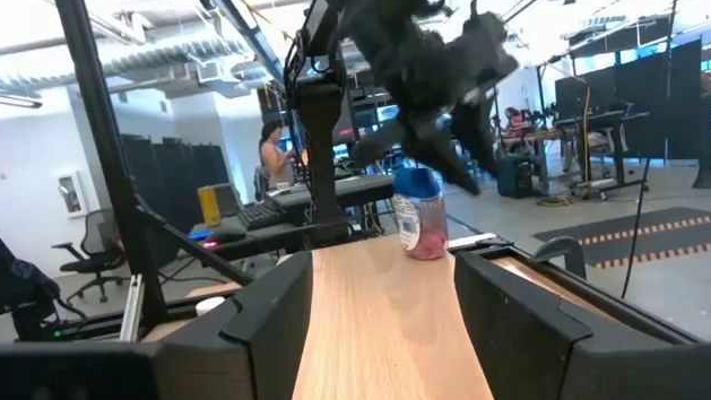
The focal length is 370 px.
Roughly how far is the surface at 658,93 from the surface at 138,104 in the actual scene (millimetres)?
approx 5815 millimetres
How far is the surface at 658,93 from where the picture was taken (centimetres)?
The surface at 658,93 sits about 369.1 centimetres away.
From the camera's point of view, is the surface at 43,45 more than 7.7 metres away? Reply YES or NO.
NO
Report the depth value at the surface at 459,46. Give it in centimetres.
The depth is 28.6 centimetres.
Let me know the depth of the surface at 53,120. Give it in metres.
It's about 4.352 metres away.
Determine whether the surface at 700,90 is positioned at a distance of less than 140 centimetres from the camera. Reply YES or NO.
NO
